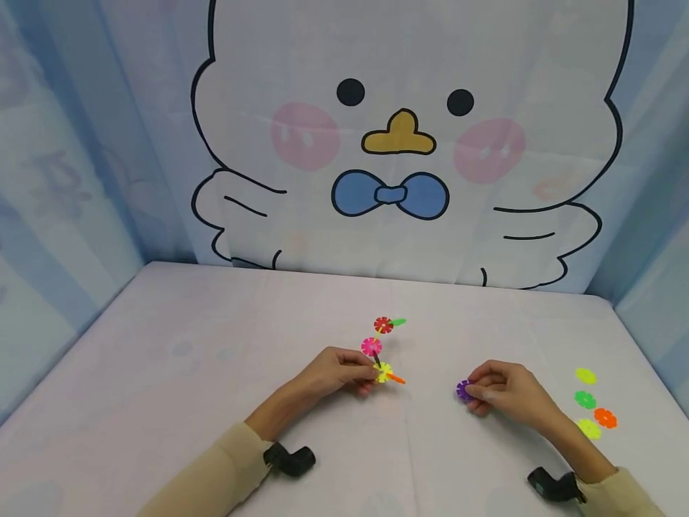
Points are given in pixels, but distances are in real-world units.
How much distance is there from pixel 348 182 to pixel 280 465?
478mm

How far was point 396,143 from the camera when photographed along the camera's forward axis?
0.58 m

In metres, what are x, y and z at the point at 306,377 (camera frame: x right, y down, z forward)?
(-0.052, 0.181, 0.486)

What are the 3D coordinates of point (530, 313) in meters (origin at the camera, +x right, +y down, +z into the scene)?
(0.378, 0.123, 0.678)

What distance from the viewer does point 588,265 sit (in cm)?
67.3

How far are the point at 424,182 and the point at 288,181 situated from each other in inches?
9.65

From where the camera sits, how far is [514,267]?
706 millimetres

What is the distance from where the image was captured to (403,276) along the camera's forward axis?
0.76 m

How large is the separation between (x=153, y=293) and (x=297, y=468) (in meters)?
0.45

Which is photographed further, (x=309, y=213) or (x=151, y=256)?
(x=151, y=256)

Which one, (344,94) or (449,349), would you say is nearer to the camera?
(344,94)

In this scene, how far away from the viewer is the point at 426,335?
0.63 m

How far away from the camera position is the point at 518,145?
54.3 cm

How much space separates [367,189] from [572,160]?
347 mm

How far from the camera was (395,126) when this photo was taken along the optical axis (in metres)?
0.56

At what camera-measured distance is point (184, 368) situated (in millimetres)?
562

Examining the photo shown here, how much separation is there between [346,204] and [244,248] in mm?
256

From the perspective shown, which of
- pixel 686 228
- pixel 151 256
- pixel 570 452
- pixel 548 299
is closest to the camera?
pixel 570 452

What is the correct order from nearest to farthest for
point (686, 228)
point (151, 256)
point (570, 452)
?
point (570, 452), point (686, 228), point (151, 256)

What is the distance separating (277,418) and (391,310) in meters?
0.31

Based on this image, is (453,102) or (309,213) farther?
(309,213)

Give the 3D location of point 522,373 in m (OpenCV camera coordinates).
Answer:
(0.250, 0.179, 0.469)

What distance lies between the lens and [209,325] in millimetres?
632
